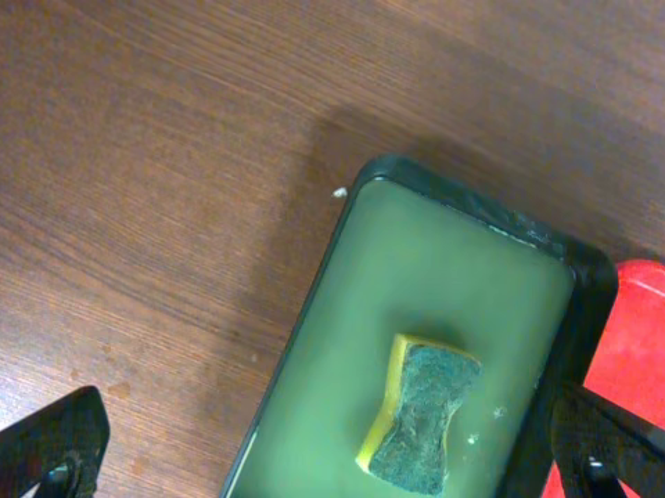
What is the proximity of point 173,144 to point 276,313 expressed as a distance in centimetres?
13.6

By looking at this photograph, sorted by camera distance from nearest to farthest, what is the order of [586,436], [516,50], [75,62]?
[586,436] < [75,62] < [516,50]

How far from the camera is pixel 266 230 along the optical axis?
31.2 centimetres

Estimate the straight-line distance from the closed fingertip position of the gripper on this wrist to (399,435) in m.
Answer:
0.21

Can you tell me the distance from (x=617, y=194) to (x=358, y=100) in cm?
21.2

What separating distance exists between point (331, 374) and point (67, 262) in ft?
0.63

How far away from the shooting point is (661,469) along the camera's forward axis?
64mm

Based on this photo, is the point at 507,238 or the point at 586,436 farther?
the point at 507,238

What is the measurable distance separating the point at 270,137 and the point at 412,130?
103mm

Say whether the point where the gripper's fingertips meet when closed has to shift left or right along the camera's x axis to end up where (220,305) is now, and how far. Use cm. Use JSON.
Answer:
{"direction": "left", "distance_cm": 7.5}

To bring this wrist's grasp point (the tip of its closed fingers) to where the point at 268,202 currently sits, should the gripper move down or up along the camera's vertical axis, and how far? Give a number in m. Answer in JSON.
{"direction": "up", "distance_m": 0.066}

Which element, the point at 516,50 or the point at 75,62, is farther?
the point at 516,50

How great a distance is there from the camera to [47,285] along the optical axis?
0.963ft

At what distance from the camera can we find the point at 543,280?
1.068 ft

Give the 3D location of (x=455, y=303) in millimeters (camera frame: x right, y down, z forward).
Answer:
(86, 39, 318)

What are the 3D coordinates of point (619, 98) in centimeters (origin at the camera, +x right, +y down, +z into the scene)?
(22.6, -11.8, 35.0)

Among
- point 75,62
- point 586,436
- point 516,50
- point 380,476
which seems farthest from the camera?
point 516,50

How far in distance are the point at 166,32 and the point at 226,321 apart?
207 millimetres

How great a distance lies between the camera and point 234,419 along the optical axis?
0.30 meters

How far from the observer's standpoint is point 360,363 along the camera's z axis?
30.8cm

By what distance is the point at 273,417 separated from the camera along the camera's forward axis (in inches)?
11.76

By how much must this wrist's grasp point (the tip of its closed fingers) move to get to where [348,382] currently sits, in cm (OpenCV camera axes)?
(1.2, 5.7, 21.1)

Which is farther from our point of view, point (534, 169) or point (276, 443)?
point (534, 169)

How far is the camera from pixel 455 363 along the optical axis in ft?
0.96

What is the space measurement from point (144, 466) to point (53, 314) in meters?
0.12

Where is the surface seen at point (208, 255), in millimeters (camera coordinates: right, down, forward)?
(-84, 4, 306)

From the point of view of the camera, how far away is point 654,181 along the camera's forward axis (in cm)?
34.7
